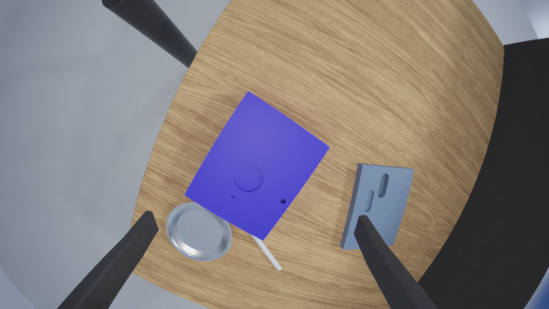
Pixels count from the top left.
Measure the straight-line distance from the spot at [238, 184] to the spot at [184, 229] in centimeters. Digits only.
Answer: 16
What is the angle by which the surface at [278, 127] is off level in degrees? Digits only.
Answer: 0
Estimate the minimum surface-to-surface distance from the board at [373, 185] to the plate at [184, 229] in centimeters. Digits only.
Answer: 23
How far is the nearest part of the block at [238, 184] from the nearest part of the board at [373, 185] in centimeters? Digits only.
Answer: 9
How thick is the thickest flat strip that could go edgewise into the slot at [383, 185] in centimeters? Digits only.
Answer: 2
